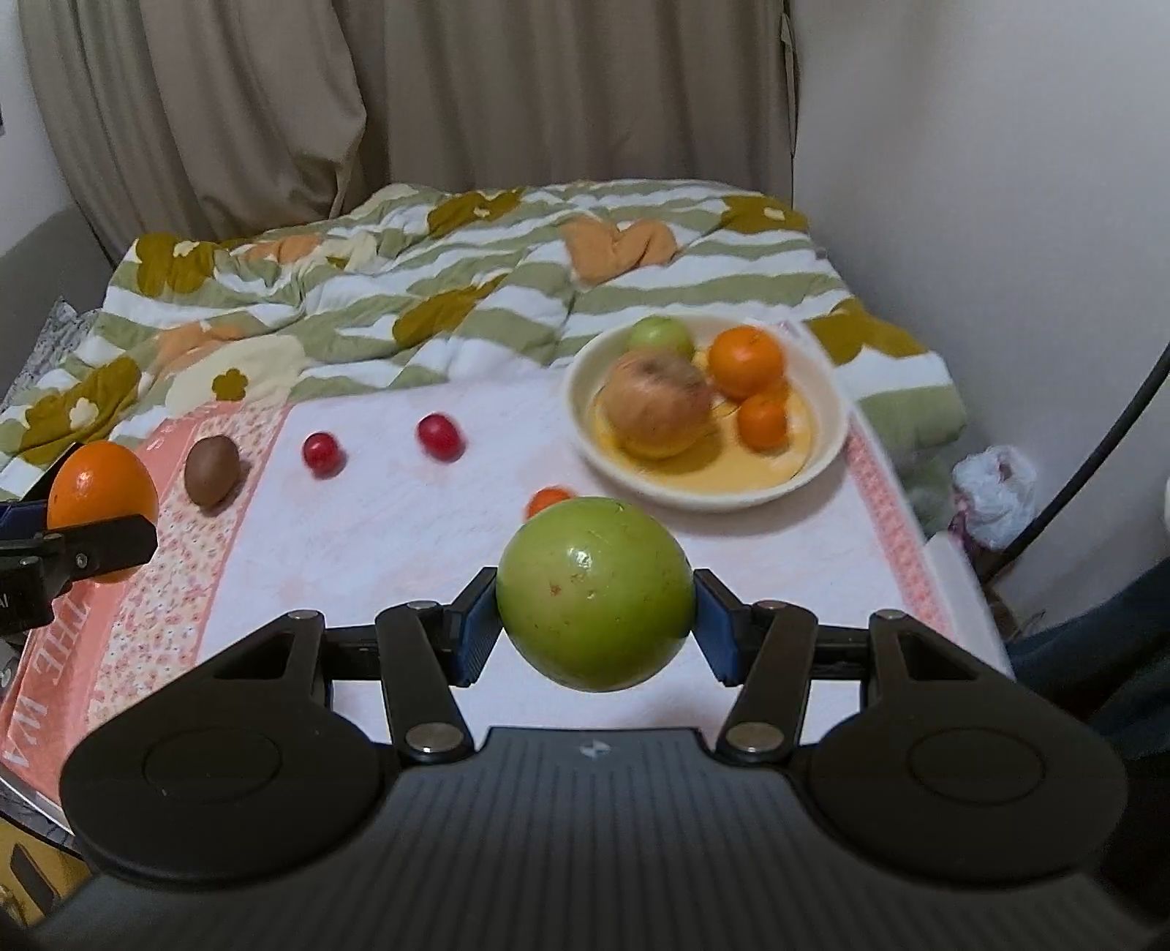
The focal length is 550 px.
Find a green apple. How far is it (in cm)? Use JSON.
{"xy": [594, 586], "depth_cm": 10.9}
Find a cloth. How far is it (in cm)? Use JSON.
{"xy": [603, 249], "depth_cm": 93.1}
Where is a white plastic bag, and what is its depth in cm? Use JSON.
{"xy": [993, 483], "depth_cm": 64.5}
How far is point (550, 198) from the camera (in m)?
1.15
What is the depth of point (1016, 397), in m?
0.64
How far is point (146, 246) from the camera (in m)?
0.90
